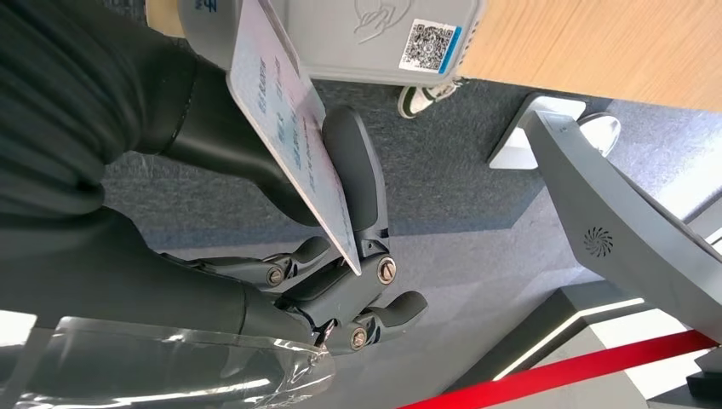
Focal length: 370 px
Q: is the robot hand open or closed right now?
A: partly closed, pinching a card
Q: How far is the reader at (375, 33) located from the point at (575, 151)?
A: Just about 1.33 metres.
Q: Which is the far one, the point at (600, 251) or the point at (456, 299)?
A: It would be the point at (456, 299).
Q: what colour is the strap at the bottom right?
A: red
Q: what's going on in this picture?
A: a dark robotic hand is holding a printed card next to a grey device with a qr code sticker, by a wooden surface.
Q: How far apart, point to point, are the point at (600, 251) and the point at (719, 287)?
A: Approximately 0.27 metres.
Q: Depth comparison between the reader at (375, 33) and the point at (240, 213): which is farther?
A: The point at (240, 213) is further.
